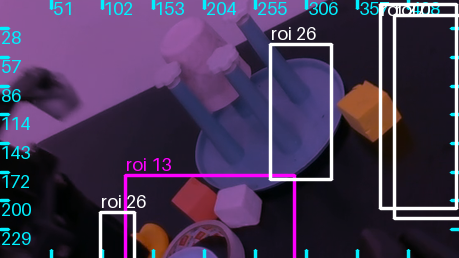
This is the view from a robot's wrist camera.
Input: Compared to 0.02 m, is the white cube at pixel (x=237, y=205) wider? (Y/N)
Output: Y
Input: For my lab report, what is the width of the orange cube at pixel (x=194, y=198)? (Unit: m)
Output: 0.041 m
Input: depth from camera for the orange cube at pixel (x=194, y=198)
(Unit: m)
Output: 0.427 m
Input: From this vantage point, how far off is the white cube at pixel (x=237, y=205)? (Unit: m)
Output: 0.387 m
